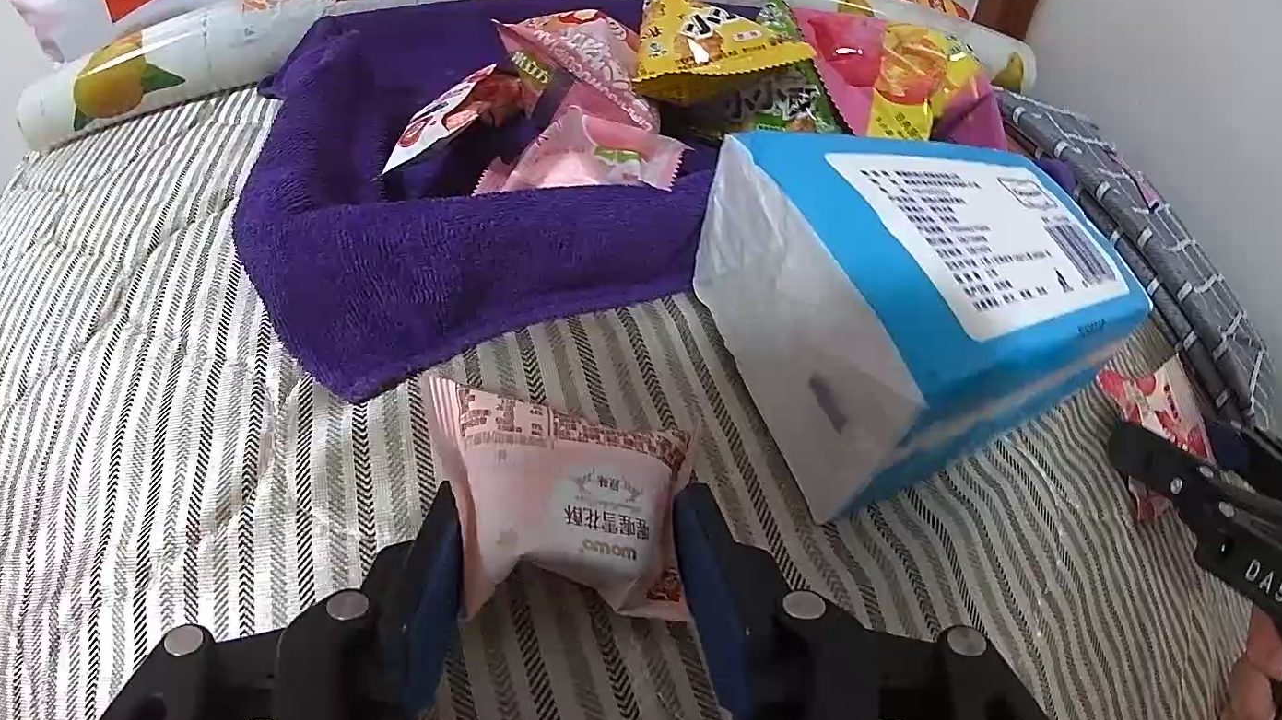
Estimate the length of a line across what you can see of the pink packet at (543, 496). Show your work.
Physical size ≈ 4.4 cm
Edges: (455, 495), (672, 499)
Size in pixels = sqrt((672 - 455)^2 + (499 - 495)^2) = 217 px
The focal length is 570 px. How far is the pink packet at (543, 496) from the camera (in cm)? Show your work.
Depth = focal length * physical size / size in pixels = 570 * 4.4 / 217 = 11.6 cm
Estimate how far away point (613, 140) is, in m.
0.162
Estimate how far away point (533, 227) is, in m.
0.143
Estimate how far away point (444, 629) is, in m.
0.084
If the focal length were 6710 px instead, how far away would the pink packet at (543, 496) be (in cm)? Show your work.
Depth = focal length * physical size / size in pixels = 6710 * 4.4 / 217 = 136.1 cm
